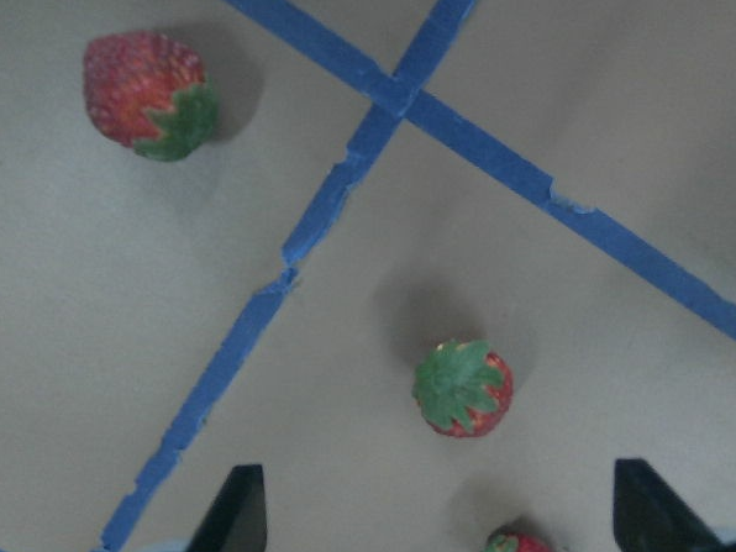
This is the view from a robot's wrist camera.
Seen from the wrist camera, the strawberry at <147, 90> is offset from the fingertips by 7 cm to the left.
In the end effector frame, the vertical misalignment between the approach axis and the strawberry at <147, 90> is 10 cm up.
